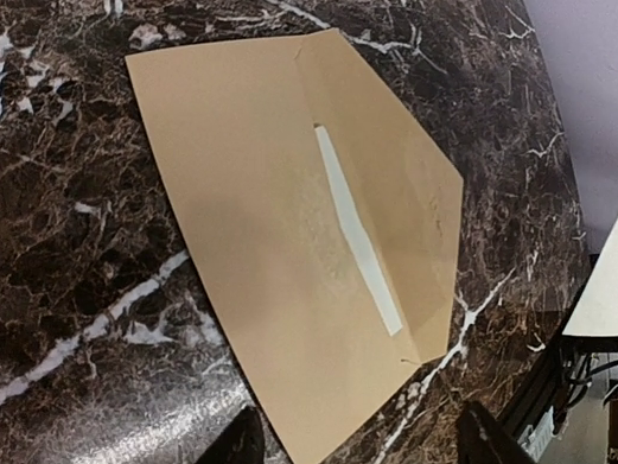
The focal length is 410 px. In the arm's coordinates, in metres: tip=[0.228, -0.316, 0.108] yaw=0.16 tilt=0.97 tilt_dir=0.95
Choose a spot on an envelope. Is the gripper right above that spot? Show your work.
Envelope: pixel (313, 195)
Spot straight below the gripper: (203, 369)
Offset right in the picture: about 0.057 m
Offset up in the picture: about 0.084 m
Picture right, in the arm's axes = (cos(yaw), sin(yaw)) = (cos(0.16), sin(0.16)) = (0.987, 0.159)
Picture up, in the arm's axes = (-sin(yaw), cos(yaw)) = (-0.159, 0.987)
Move = offset right * picture right + offset up * picture up = 0.057 * (0.987, 0.159) + 0.084 * (-0.159, 0.987) = (0.043, 0.092) m
Goal = tip + move = (0.228, -0.316) + (0.043, 0.092) = (0.271, -0.224) m
Distance to move = sqrt(0.043^2 + 0.092^2) = 0.102 m
Lined up (within 0.02 m)? 0.102 >= 0.02, so no
